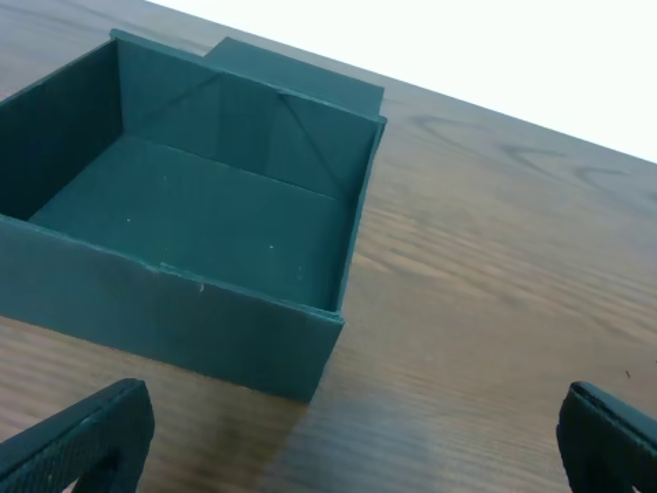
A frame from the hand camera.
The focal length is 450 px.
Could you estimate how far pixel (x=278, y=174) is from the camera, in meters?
0.361
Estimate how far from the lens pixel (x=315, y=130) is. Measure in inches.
12.9
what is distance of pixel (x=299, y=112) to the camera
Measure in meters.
0.321
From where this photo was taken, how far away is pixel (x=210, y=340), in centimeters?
21.5
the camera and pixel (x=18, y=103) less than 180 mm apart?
No
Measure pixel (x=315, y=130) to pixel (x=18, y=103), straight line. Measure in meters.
0.177
